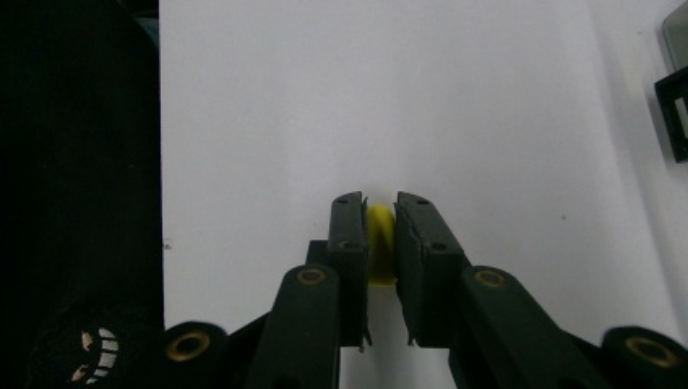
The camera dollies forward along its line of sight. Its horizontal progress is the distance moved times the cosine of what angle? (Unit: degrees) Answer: approx. 79 deg
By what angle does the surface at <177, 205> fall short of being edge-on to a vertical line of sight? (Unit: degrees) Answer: approx. 90 deg
